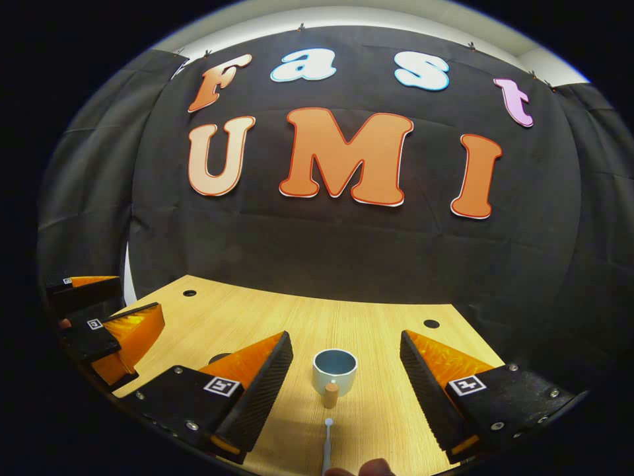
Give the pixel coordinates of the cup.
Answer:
(335, 371)

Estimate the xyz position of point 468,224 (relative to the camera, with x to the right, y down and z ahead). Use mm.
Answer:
(462, -52, 530)

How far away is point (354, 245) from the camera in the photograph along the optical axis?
2.037 ft

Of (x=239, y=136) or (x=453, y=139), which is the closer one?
(x=453, y=139)

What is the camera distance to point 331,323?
53.8cm

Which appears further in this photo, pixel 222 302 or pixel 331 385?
pixel 222 302

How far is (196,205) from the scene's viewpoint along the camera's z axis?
25.88 inches

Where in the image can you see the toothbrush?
(327, 444)

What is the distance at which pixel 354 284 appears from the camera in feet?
2.18

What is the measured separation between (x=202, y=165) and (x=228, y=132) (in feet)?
0.49

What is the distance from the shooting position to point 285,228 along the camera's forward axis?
63.8 cm

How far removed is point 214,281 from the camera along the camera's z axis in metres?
0.75

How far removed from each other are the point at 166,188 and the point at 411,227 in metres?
0.87

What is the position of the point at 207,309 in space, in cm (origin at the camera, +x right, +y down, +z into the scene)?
(-34.2, 23.9, 55.4)

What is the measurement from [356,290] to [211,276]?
55.9 centimetres

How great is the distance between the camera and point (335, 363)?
1.035ft

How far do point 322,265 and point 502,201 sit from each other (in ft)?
2.11

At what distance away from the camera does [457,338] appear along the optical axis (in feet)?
1.36

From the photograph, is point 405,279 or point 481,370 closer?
point 481,370
